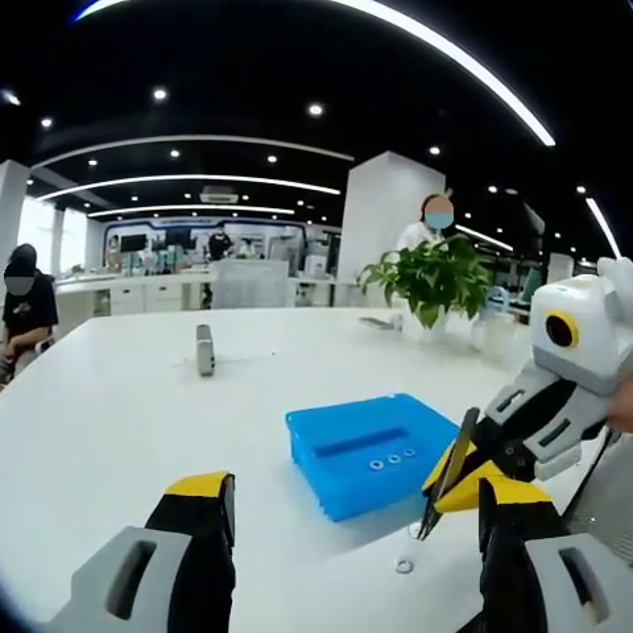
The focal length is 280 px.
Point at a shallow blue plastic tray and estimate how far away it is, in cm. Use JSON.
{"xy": [365, 454], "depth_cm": 30.7}
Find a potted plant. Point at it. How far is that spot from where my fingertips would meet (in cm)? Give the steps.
Where the fingertips would meet: pixel (366, 473), depth ≈ 11.6 cm
Potted plant: pixel (442, 277), depth ≈ 70.8 cm
Ahead = object depth − fingertip depth = 70.8 − 11.6 = 59.2 cm
Right of the fingertips ≈ 22.0 cm
Down from the fingertips ≈ -23.5 cm
Total distance = √(ahead² + right² + down²) = √(59.2² + 22.0² + (-23.5)²) = 67.4 cm
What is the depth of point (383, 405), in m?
0.341
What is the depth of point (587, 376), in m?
0.130
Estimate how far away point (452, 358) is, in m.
0.726
